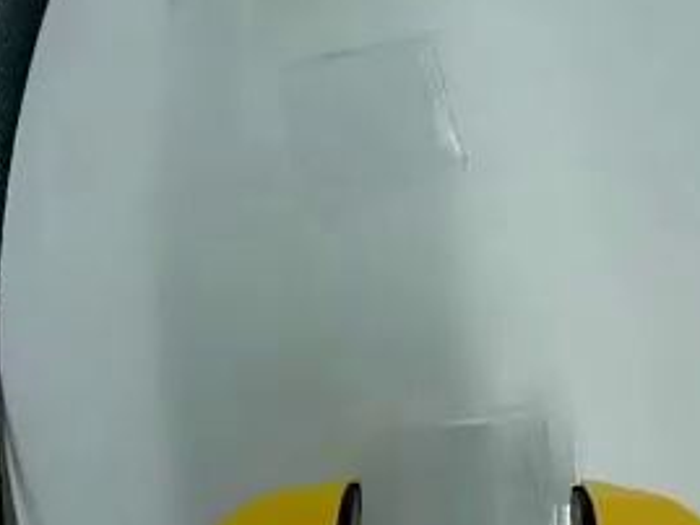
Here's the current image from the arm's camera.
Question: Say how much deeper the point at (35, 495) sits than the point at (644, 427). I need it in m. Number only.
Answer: 0.028

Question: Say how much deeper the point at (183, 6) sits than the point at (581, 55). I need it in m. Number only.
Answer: 0.032

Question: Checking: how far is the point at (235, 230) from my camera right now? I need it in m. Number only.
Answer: 0.161

